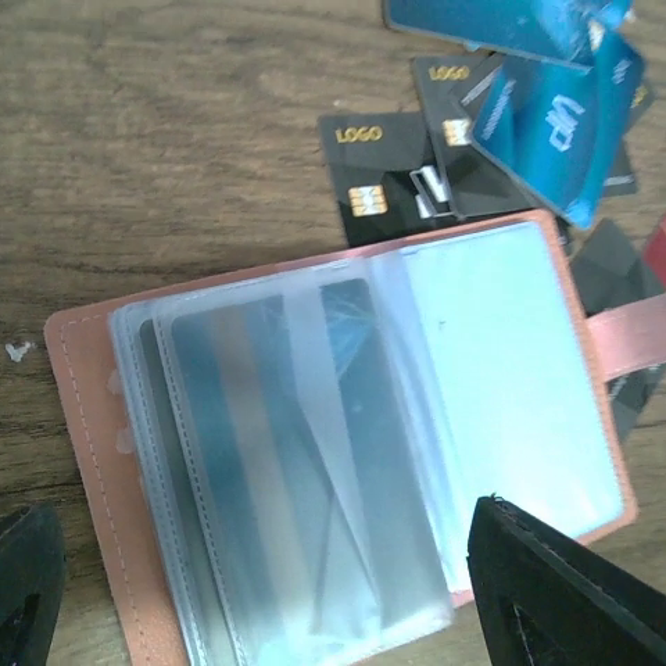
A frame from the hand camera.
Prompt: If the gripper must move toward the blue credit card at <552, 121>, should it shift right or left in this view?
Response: right

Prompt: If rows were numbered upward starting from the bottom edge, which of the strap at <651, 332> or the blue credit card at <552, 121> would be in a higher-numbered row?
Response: the blue credit card

